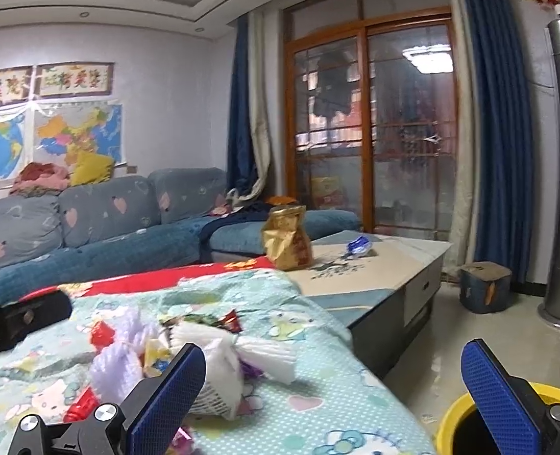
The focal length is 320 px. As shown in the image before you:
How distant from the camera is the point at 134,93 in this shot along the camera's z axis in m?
2.91

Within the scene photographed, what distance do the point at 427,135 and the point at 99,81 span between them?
124.00 inches

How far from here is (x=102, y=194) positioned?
2.49 metres

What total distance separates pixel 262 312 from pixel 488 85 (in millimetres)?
2012

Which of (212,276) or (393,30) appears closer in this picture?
(212,276)

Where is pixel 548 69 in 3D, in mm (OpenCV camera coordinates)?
(1685, -1148, 1313)

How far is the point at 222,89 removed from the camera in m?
3.50

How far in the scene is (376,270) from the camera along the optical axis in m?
1.17

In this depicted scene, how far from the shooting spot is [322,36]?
2.63 meters

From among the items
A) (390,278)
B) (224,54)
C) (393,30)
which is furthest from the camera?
(224,54)

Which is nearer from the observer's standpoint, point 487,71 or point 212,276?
point 212,276

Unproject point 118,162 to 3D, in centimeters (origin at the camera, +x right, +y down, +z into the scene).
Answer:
(-165.5, -68.3, 286.5)

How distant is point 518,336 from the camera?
3.908ft

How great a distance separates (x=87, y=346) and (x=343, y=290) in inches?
30.83

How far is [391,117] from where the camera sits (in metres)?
2.45

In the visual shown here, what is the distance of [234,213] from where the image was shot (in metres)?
2.64

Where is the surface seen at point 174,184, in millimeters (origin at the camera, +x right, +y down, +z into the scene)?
(-1069, -446, 3033)

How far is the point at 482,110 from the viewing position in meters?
1.61

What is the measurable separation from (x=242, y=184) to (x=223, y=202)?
444mm

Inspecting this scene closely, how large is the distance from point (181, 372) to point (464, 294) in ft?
6.36

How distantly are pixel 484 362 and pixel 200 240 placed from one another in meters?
2.41

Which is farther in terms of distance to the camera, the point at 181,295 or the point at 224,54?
the point at 224,54

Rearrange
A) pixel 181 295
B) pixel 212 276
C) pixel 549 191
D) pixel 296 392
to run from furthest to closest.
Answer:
1. pixel 549 191
2. pixel 212 276
3. pixel 181 295
4. pixel 296 392
